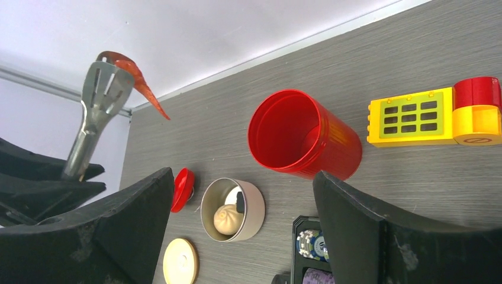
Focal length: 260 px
In the gripper's forward direction, the gap from the tips to the orange-brown food at <121, 60> measures 153 mm.
Measured against the claw, the orange-brown food at <121, 60> lies left.
